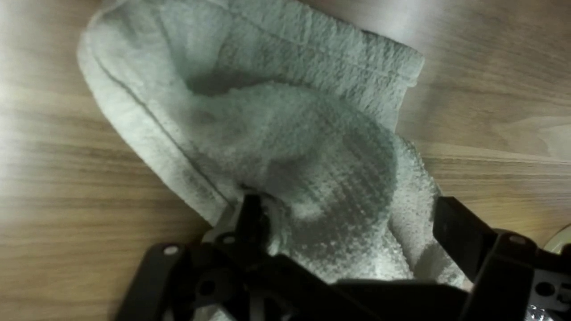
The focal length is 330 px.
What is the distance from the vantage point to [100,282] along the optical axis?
16.6cm

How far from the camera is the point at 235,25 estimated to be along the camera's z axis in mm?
123

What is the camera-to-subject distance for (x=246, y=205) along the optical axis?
14.3cm

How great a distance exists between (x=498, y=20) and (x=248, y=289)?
187 millimetres

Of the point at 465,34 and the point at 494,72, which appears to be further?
the point at 494,72

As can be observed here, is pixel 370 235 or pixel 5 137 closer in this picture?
pixel 5 137

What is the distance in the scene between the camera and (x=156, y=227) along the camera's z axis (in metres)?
0.160

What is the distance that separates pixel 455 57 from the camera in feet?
0.583

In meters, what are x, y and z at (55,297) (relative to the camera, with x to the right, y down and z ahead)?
(-0.113, 0.066, 0.160)

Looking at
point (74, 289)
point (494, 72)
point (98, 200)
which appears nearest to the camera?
point (98, 200)

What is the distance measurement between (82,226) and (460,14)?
0.675 ft

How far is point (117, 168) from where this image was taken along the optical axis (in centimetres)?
13.6

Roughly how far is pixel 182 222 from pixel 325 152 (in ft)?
0.265

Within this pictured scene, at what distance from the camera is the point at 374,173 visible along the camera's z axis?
0.151 metres

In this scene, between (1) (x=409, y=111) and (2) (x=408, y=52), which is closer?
(2) (x=408, y=52)

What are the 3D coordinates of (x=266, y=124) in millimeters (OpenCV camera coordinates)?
(-8, -16, 136)

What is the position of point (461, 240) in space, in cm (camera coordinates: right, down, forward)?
(7.2, 3.3, 13.6)

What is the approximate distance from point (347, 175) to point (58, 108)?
0.116 meters

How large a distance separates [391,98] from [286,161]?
6.2 cm

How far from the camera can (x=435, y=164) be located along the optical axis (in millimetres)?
222

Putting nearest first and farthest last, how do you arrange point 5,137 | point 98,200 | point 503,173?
point 5,137 < point 98,200 < point 503,173

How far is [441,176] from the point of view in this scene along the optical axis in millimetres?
233
